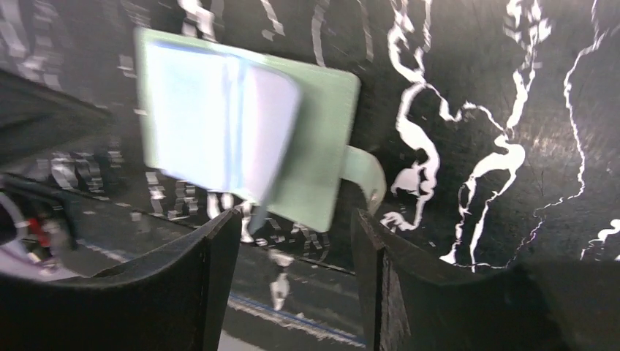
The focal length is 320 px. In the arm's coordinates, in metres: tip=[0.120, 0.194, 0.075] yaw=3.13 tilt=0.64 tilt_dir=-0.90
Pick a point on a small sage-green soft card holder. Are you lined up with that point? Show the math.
Small sage-green soft card holder: at (322, 161)
Where the gripper would land if lowered straight down: (339, 172)
Gap right in the image ≈ -0.011 m
Gap up in the image ≈ 0.006 m
Image right, in the arm's axes = (cos(yaw), sin(yaw)) = (cos(3.13), sin(3.13)) = (-1.000, 0.012)
Image up, in the arm's axes = (-sin(yaw), cos(yaw)) = (-0.012, -1.000)
Move = gap right · image right + gap up · image up = -0.011 · (-1.000, 0.012) + 0.006 · (-0.012, -1.000) = (0.011, -0.006) m
New position = tip + move = (0.120, 0.194) + (0.011, -0.006) = (0.131, 0.188) m
Distance to move = √(0.011² + (-0.006)²) = 0.013 m
Lined up (within 0.02 m)? 0.013 < 0.02, so yes
